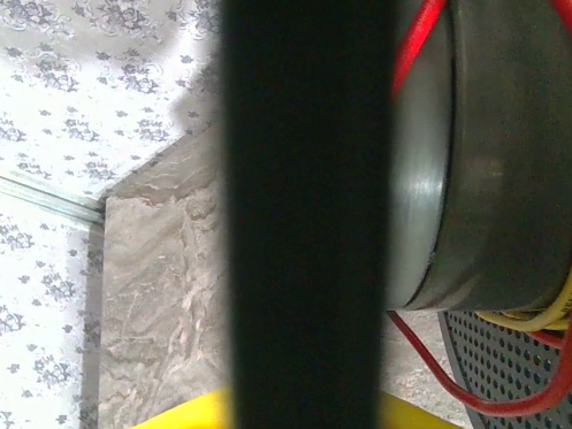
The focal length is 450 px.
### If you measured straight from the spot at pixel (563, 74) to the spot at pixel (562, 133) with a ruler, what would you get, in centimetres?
about 1 cm

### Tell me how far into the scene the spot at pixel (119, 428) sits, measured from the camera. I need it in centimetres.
about 49 cm

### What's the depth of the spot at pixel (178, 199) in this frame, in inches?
about 22 in

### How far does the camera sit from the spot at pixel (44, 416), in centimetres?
about 53 cm

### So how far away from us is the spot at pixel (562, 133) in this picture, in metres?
about 0.07 m

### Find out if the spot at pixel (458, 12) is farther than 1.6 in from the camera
yes

